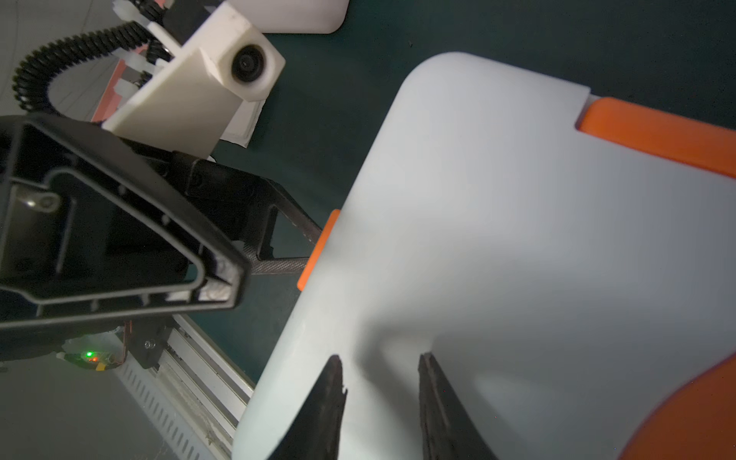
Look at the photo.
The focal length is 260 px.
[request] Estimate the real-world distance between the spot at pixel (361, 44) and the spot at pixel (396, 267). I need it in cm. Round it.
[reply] 29 centimeters
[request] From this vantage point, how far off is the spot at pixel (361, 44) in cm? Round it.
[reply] 30 centimeters
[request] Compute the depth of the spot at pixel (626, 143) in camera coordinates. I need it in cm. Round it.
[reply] 9 centimeters
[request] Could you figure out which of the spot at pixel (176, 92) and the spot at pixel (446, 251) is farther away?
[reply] the spot at pixel (176, 92)
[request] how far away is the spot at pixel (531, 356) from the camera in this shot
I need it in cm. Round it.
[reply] 9 centimeters
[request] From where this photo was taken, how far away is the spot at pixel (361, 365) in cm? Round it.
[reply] 10 centimeters
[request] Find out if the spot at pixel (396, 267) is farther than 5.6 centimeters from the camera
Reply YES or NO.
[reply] YES
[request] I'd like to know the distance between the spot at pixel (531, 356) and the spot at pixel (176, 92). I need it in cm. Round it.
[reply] 18 centimeters
